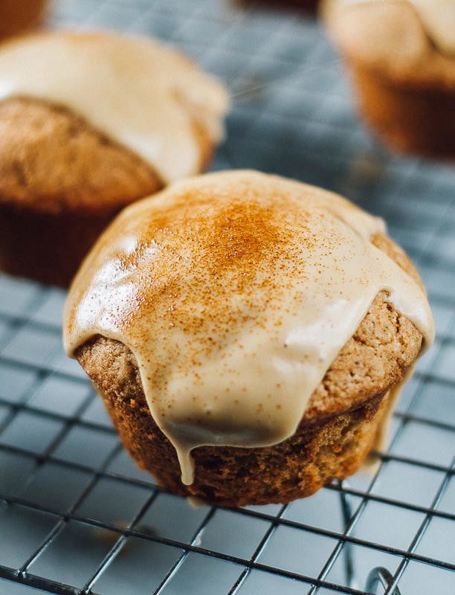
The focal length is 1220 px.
The muffin at (245, 335) is roughly 7 centimeters across.
